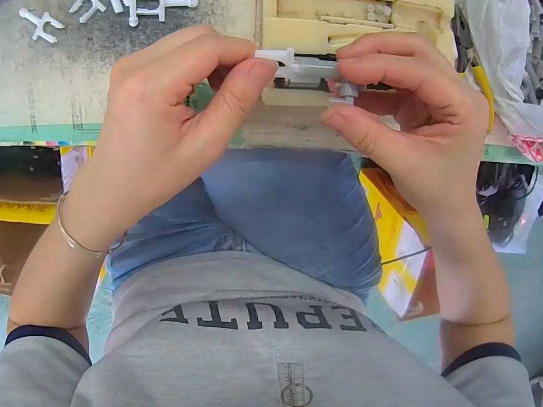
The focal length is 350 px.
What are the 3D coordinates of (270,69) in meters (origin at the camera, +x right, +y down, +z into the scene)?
(0.000, -0.065, 0.159)

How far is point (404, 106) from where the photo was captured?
0.184 metres

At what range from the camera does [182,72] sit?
5.42 inches

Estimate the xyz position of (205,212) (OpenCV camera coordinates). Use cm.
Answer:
(-7.7, 1.1, 39.8)

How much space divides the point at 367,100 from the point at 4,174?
0.819 meters

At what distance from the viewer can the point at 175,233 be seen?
1.237ft

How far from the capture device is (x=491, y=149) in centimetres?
27.9

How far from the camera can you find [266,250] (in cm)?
35.5

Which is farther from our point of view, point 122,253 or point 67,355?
point 122,253

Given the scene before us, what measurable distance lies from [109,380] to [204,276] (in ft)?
0.535

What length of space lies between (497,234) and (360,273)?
46.2 centimetres

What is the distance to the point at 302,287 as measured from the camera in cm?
34.1

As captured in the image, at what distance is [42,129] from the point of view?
0.221 meters

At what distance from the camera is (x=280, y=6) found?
0.196m

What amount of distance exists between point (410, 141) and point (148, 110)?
12.5 centimetres

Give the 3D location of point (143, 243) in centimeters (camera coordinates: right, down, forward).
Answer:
(-14.4, 4.7, 37.4)

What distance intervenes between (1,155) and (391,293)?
0.979 metres

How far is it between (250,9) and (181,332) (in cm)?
22.1

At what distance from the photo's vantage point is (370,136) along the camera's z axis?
16.2 cm
